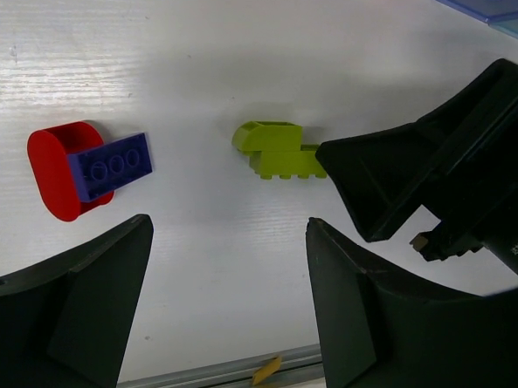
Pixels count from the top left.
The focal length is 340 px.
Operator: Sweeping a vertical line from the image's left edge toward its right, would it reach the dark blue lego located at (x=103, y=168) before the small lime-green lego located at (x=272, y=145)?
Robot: Yes.
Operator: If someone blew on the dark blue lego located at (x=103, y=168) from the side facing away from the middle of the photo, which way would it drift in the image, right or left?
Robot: Right.
